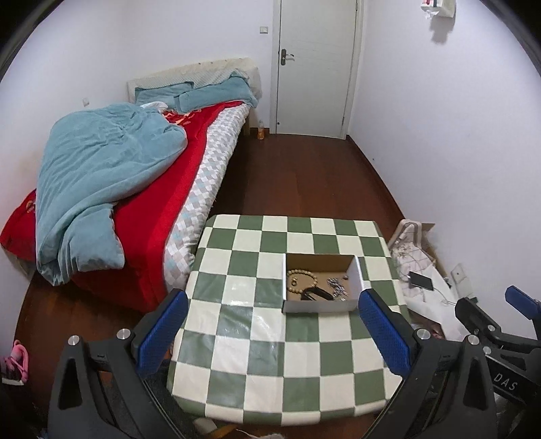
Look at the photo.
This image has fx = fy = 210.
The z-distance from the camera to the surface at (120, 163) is 62cm.
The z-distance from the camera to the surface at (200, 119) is 125cm.
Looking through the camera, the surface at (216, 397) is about 30cm away.
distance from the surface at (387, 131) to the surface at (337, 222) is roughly 128cm
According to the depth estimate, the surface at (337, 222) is 65cm from the camera.
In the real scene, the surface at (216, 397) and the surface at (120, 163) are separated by 82cm, point to point.
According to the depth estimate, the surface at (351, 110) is 201cm from the camera.
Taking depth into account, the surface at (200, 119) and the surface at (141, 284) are 120cm apart.
